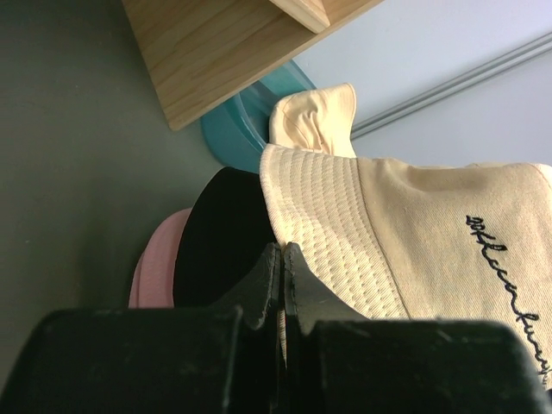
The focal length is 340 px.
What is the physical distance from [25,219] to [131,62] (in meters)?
0.223

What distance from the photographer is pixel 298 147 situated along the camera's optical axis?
61.4 centimetres

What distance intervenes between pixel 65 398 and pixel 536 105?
96.9 centimetres

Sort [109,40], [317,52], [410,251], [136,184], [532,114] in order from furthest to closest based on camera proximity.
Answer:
1. [532,114]
2. [317,52]
3. [109,40]
4. [136,184]
5. [410,251]

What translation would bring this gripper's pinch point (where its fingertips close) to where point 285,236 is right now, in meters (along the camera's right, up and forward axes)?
(0.001, 0.006, 0.001)

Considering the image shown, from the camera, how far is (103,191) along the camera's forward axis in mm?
300

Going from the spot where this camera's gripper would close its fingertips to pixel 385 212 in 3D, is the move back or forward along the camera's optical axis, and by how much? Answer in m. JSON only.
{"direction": "forward", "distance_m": 0.028}

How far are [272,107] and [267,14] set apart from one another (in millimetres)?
308

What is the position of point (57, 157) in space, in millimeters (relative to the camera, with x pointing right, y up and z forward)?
(-184, 41, 275)

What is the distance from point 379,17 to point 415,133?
13.77 inches

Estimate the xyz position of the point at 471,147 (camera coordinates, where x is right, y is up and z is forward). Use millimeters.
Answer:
(462, 144, 808)

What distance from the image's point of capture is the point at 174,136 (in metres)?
0.401

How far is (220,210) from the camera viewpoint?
0.228m

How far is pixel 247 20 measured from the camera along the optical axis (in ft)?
1.072

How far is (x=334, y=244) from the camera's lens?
0.528 feet

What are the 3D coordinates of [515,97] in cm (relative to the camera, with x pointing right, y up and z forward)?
(54.8, 25.6, 77.7)

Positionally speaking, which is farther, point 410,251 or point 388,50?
point 388,50

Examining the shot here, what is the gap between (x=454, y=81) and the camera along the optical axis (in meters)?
0.841

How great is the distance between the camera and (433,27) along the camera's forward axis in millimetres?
677

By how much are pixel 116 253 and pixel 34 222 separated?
2.58 inches

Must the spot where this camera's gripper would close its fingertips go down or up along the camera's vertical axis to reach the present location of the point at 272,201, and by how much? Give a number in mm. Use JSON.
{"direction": "up", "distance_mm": 22}

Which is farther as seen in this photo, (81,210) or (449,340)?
(81,210)

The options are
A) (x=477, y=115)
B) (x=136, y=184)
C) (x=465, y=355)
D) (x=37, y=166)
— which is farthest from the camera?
(x=477, y=115)

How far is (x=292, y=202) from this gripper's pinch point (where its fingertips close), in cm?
3.1

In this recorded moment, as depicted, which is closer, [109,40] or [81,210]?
[81,210]

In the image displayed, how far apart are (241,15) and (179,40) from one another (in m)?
0.083

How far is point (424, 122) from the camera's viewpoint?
881 millimetres
